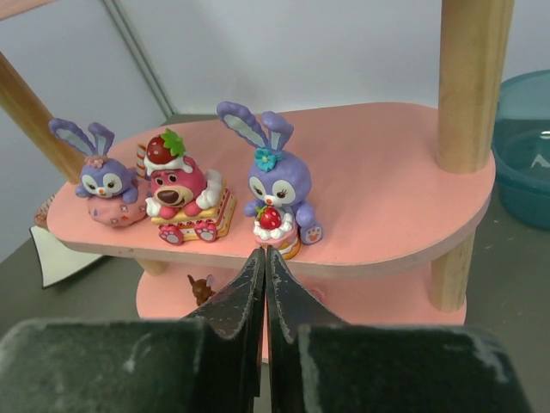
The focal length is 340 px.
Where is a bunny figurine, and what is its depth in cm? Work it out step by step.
Pixel: (279, 176)
Edge pixels: (248, 178), (304, 162)
Size in pixels = sqrt((304 - 248)^2 + (178 - 162)^2) = 58 px
True size: about 3.2 cm
Distance = focal length * true size / size in pixels = 340 * 3.2 / 58 = 18.8 cm
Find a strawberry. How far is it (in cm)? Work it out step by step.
Pixel: (268, 217)
Edge pixels: (256, 217), (280, 217)
Size in pixels = 280 - 256 = 24 px
True size: about 1.4 cm
Distance = focal length * true size / size in pixels = 340 * 1.4 / 24 = 19.8 cm
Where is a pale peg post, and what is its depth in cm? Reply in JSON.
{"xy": [474, 25], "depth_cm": 15.4}
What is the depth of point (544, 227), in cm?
37.2
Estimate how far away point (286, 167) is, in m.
0.179
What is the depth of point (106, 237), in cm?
26.9
